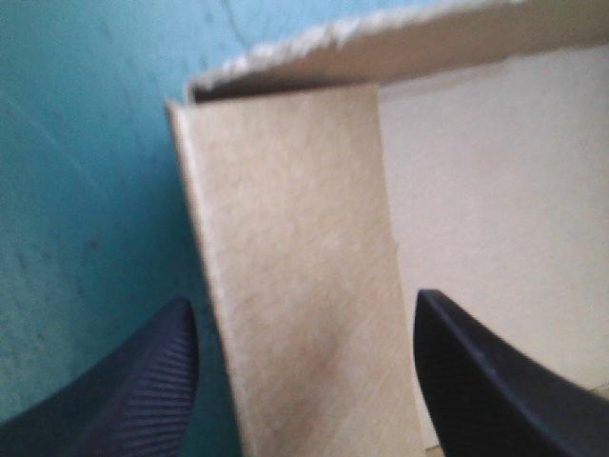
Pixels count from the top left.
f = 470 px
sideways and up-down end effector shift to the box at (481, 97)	87 millimeters right, then 39 millimeters up.
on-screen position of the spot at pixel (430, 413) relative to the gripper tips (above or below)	Below.
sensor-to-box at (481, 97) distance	230 millimeters.
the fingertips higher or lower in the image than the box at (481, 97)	Lower.
